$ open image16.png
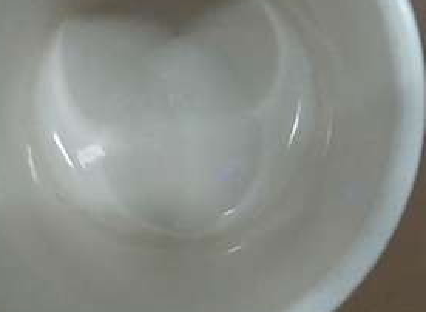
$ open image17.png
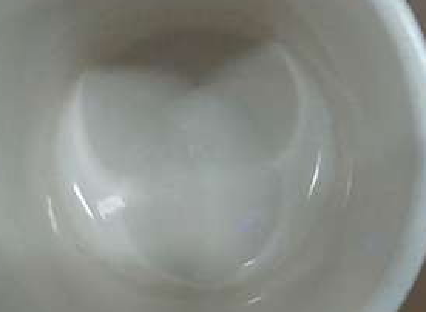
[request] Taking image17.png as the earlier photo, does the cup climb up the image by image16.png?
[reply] yes
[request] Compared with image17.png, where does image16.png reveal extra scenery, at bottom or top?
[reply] bottom
